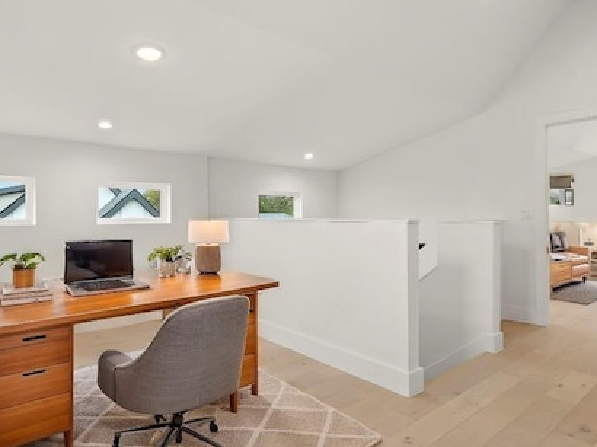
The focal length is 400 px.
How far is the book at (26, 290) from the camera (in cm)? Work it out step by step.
Endpoints: (1, 290), (49, 288)
True size: about 26.3 cm
Size in the image = sqrt((49 - 1)^2 + (290 - 288)^2) = 48 px
Depth = focal length * true size / size in the image = 400 * 26.3 / 48 = 219.2 cm
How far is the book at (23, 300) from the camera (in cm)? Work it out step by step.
Endpoints: (0, 301), (53, 294)
True size: about 27.5 cm
Size in the image = sqrt((53 - 0)^2 + (301 - 294)^2) = 53 px
Depth = focal length * true size / size in the image = 400 * 27.5 / 53 = 207.5 cm
